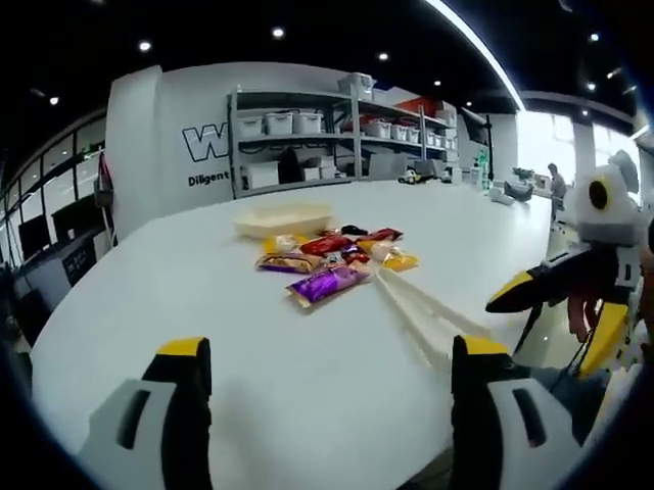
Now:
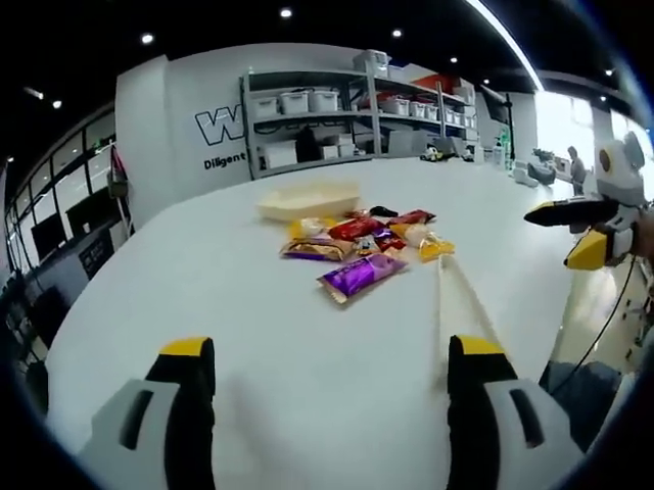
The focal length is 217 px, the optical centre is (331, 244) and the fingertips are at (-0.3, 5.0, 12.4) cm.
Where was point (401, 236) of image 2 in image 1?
[366, 251]
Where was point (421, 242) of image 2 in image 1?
[386, 256]
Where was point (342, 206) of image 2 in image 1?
[315, 225]
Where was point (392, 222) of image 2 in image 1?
[361, 239]
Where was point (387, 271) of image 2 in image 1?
[350, 281]
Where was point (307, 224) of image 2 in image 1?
[281, 240]
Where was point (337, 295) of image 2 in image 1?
[303, 302]
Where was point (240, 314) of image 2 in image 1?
[217, 319]
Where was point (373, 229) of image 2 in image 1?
[342, 245]
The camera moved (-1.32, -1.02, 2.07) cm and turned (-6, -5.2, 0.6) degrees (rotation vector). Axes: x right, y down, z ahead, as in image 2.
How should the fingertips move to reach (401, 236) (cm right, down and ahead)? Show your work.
In image 1: (366, 251)
Lens distortion: too large to triangulate
Depth by eye ≈ 25.9 cm
Right of the camera ≈ 8.6 cm
Down from the camera ≈ -1.1 cm
From the fingertips = (right, down, depth) − fingertips = (8.6, -1.1, 25.9) − (-0.3, 5.0, 12.4) = (8.9, -6.1, 13.5) cm
Would closing now pinch that exact spot? no
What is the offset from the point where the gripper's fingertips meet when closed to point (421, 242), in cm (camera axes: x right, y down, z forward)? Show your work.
In image 1: (386, 256)
Lens distortion: too large to triangulate
Depth by eye ≈ 23.4 cm
Right of the camera ≈ 10.4 cm
Down from the camera ≈ -0.3 cm
From the fingertips = (right, down, depth) − fingertips = (10.4, -0.3, 23.4) − (-0.3, 5.0, 12.4) = (10.7, -5.3, 11.0) cm
Would closing now pinch that exact spot? no
